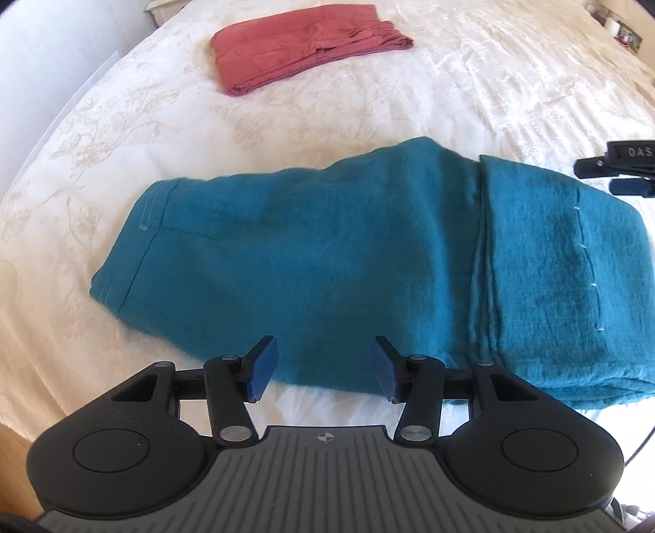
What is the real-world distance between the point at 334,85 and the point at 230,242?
0.26 m

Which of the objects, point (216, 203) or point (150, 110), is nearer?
point (216, 203)

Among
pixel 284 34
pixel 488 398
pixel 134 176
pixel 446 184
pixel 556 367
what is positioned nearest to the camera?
pixel 488 398

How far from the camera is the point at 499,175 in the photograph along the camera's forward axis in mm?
251

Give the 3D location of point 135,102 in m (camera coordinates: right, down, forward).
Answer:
(-0.304, -0.274, 0.357)

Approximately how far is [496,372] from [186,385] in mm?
99

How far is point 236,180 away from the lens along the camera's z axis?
272 mm

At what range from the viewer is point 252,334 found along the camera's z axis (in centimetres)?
22.6

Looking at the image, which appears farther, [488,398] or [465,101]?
[465,101]

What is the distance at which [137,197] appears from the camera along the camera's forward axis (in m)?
0.29

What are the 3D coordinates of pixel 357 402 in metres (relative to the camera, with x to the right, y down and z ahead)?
(0.025, 0.100, 0.223)

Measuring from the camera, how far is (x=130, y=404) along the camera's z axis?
0.06 meters

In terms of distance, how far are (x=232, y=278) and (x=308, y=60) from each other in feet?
1.09

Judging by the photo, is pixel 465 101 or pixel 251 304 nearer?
pixel 251 304

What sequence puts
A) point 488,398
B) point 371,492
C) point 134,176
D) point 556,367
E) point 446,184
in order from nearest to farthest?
1. point 371,492
2. point 488,398
3. point 556,367
4. point 446,184
5. point 134,176

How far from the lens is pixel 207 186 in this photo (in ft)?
0.88

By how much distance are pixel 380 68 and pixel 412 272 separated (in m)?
0.31

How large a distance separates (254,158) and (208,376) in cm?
27.4

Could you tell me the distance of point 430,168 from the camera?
0.844 feet

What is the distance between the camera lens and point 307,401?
0.23 meters

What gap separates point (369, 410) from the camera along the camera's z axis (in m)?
0.22

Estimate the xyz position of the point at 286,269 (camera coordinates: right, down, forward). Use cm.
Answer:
(-3.1, -0.4, 23.7)

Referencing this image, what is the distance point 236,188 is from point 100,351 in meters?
0.21
